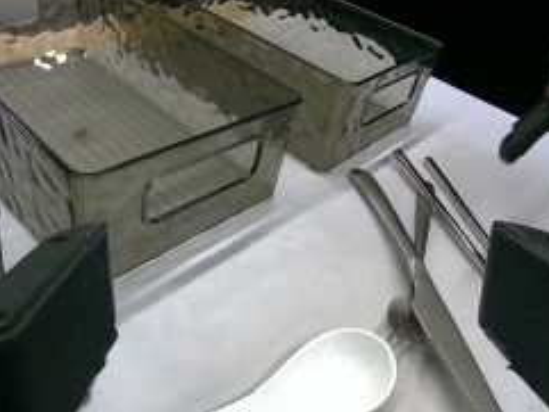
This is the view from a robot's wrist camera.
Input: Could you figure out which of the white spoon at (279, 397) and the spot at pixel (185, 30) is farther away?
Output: The spot at pixel (185, 30)
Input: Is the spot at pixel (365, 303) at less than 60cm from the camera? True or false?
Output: True
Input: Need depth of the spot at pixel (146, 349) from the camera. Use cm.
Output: 23.4cm
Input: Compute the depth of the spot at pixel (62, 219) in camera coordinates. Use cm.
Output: 23.0cm
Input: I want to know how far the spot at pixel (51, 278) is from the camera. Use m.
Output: 0.074m
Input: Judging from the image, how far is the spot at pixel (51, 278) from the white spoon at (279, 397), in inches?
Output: 6.5in
